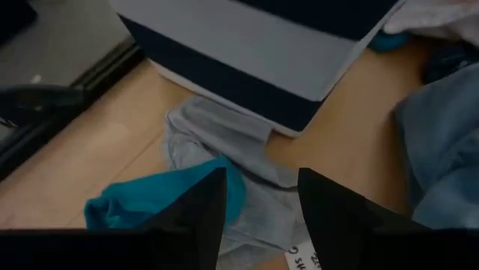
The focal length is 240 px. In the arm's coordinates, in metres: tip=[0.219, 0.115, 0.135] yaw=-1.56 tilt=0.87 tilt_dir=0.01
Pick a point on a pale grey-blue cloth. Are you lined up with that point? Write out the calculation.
Pale grey-blue cloth: pixel (241, 145)
Spot straight below the gripper: (253, 229)
Gap right in the image ~ -0.011 m
Gap up in the image ~ 0.081 m
Image right, in the arm's axes = (cos(yaw), sin(yaw)) = (cos(-1.56), sin(-1.56)) = (0.011, -1.000)
Image up, in the arm's axes = (-sin(yaw), cos(yaw)) = (1.000, 0.011)
Move = gap right * image right + gap up * image up = -0.011 * (0.011, -1.000) + 0.081 * (1.000, 0.011) = (0.081, 0.012) m
Goal = tip + move = (0.219, 0.115) + (0.081, 0.012) = (0.300, 0.127) m
Distance to move = sqrt(0.081**2 + 0.012**2) = 0.082 m
Lined up (within 0.02 m)? 0.082 >= 0.02, so no
